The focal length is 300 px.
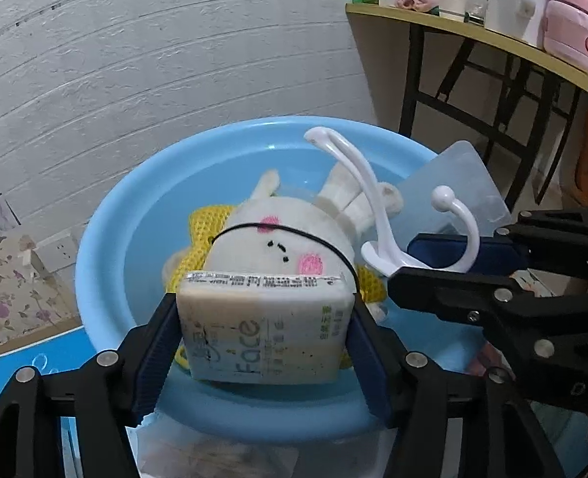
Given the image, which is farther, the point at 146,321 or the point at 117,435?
the point at 146,321

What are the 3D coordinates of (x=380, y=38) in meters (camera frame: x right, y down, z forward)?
(0.259, -0.548, 0.679)

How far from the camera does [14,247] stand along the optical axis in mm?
476

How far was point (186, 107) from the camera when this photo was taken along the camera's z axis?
1.796 feet

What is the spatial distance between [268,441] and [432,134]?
128.4 centimetres

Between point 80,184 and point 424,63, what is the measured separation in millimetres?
1071

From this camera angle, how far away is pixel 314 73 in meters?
0.656

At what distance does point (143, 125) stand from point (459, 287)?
0.607 m

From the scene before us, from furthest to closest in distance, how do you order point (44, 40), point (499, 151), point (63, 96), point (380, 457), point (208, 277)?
1. point (499, 151)
2. point (63, 96)
3. point (44, 40)
4. point (380, 457)
5. point (208, 277)

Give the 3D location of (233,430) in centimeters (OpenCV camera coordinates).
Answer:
(-1.8, 6.3, 8.3)

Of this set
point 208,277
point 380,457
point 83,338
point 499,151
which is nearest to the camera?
point 208,277

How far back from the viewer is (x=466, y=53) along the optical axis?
1.940 feet

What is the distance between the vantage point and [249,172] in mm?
260

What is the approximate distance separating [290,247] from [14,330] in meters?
0.991

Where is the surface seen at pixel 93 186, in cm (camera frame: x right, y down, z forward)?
(-42.3, -10.7, 53.0)

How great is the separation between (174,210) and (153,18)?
44.2 centimetres

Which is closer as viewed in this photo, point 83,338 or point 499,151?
point 83,338

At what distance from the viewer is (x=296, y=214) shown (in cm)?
14.4

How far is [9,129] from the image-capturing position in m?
0.346

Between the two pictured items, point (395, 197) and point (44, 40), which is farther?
point (44, 40)

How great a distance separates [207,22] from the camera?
454 mm

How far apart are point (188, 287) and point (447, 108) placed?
78.1 cm

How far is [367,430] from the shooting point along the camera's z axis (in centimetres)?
8.5
